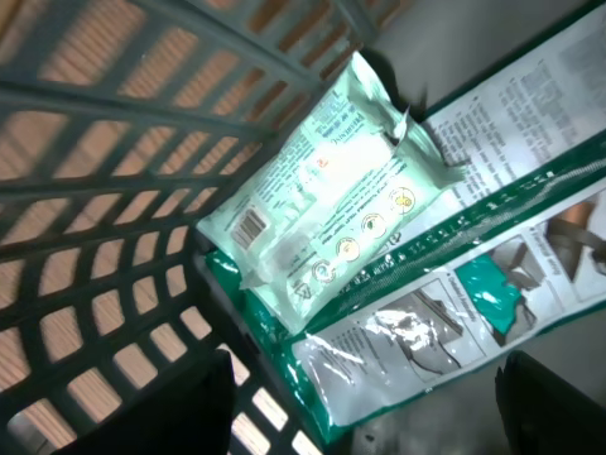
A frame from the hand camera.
If image x increased to the left instead, would the x of the printed barcode minus the x of the green packet at (x=355, y=175) be negative or positive?
Positive.

If this photo were mirrored left-to-right, would the printed barcode then appear to the right of the green packet at (x=355, y=175)?
Yes.

